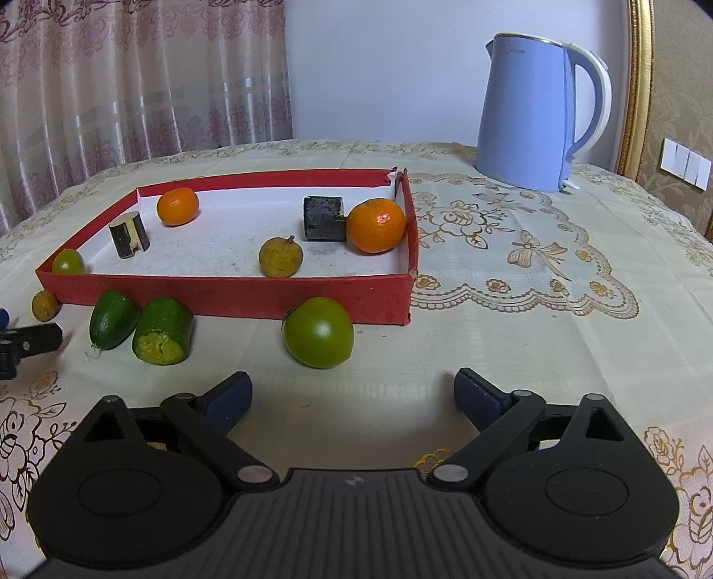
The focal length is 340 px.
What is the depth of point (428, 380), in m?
0.16
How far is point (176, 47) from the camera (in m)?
0.73
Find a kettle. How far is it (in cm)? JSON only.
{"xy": [528, 147], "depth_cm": 38.6}
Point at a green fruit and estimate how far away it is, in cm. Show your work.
Pixel: (317, 330)
Opposite edges: (302, 303), (336, 365)
Size in pixels = √((336 − 302)² + (365 − 303)²) = 71 px
Physical size ≈ 3.5 cm
Depth = focal length × physical size ÷ size in pixels = 340 × 3.5 ÷ 71 = 16.8 cm
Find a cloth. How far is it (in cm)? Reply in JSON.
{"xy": [560, 296], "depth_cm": 21.4}
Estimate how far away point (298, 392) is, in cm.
15.7
